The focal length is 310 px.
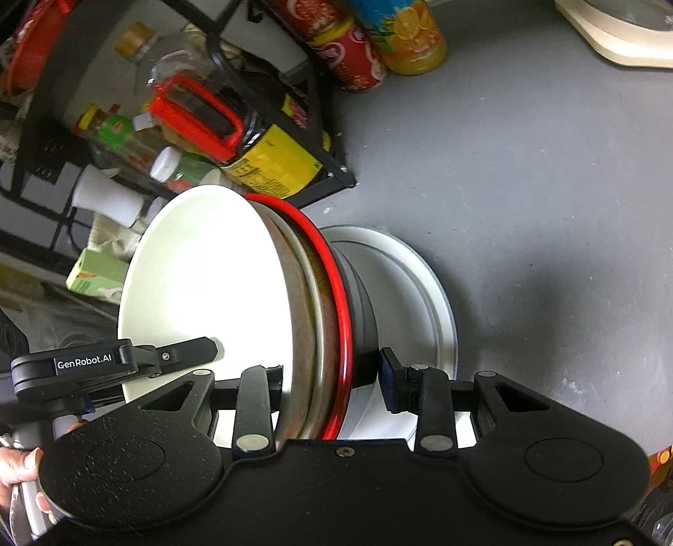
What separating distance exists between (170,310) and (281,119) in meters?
0.161

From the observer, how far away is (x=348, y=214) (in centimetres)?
30.0

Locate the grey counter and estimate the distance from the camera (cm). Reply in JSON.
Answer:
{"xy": [525, 168], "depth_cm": 21.8}

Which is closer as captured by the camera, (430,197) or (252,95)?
(252,95)

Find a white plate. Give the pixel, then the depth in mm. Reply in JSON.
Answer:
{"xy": [424, 286], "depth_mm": 205}

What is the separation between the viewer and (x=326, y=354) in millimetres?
109

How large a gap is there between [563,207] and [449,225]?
3.83 inches

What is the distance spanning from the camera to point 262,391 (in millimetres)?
81

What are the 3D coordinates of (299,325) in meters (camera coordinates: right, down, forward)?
(-0.015, 0.016, 0.103)

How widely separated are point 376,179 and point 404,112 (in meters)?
0.088

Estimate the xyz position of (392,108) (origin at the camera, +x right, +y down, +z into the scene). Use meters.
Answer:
(0.053, -0.188, 0.308)

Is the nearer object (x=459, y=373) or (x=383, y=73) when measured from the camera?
(x=459, y=373)

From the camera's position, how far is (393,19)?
229mm

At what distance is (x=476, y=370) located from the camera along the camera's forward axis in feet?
0.671

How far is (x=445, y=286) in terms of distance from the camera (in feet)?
0.765

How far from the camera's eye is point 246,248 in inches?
7.08

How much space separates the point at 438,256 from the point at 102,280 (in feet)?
1.438

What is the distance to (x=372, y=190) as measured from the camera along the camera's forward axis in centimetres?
29.2

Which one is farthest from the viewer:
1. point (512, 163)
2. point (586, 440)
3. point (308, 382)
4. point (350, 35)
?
point (350, 35)
